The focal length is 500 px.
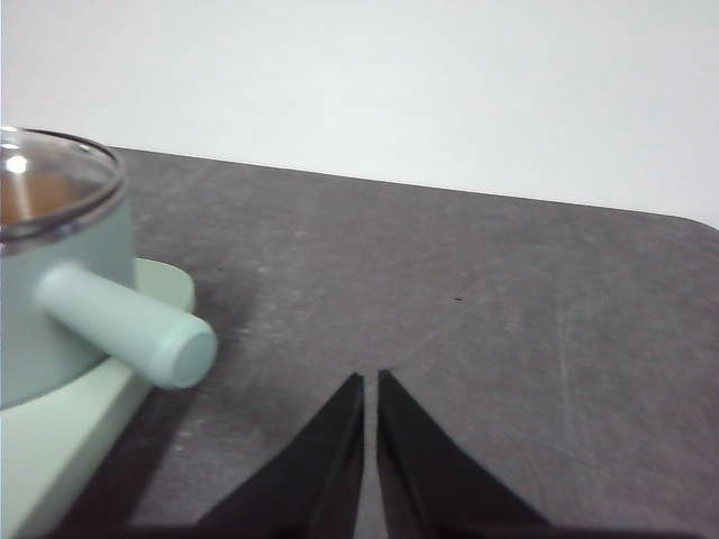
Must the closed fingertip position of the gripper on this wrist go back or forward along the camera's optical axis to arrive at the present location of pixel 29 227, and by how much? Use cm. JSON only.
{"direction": "forward", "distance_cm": 9.6}

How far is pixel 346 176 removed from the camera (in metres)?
0.735

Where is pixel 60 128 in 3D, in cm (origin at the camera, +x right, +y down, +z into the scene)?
(-45.0, -20.4, 74.3)

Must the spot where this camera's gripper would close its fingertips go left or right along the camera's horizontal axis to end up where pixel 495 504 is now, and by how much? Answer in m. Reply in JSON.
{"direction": "right", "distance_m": 0.016}

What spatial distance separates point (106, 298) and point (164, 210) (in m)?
0.379

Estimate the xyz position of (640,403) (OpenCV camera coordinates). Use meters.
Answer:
(0.203, 0.101, 0.380)

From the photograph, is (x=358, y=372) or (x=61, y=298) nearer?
(x=61, y=298)

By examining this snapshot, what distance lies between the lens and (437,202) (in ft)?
2.248

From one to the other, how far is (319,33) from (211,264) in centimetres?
34.7

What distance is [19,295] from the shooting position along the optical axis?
0.225 m

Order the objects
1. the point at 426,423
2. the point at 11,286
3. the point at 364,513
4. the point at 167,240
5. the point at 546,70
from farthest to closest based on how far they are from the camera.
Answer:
1. the point at 546,70
2. the point at 167,240
3. the point at 364,513
4. the point at 11,286
5. the point at 426,423

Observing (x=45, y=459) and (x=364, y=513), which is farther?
(x=364, y=513)

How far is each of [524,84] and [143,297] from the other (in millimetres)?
580

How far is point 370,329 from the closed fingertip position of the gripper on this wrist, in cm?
30.1

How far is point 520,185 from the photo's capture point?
725 millimetres

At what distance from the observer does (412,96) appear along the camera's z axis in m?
0.675

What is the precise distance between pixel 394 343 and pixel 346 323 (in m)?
0.045

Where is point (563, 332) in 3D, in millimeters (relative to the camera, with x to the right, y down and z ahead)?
(172, 58, 450)

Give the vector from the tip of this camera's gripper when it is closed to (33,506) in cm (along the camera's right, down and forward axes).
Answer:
(-13.6, 6.7, 8.0)

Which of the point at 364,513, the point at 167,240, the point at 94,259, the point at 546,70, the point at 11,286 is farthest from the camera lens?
the point at 546,70

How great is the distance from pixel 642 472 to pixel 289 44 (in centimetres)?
60.2

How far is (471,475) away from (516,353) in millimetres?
358

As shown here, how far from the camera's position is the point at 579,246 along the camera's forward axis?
61.2cm

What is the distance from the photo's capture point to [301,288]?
468 millimetres

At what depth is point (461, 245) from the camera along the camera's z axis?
22.88 inches

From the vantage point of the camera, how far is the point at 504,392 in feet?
1.232

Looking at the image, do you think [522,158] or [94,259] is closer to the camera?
[94,259]
